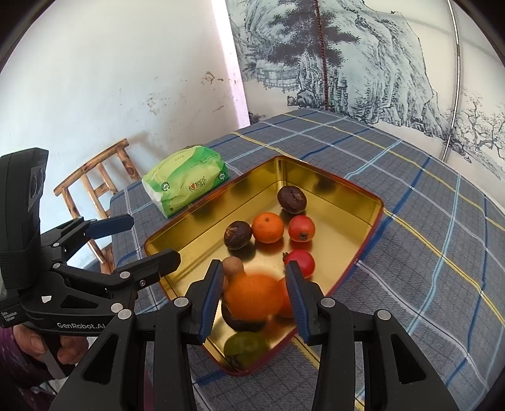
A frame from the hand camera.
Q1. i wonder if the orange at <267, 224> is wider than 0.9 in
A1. Yes

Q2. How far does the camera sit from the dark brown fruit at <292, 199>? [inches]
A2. 10 in

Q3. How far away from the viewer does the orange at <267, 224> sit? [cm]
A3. 22 cm

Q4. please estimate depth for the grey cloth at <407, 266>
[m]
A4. 0.17 m

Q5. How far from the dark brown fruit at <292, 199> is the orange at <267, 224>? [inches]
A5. 2 in

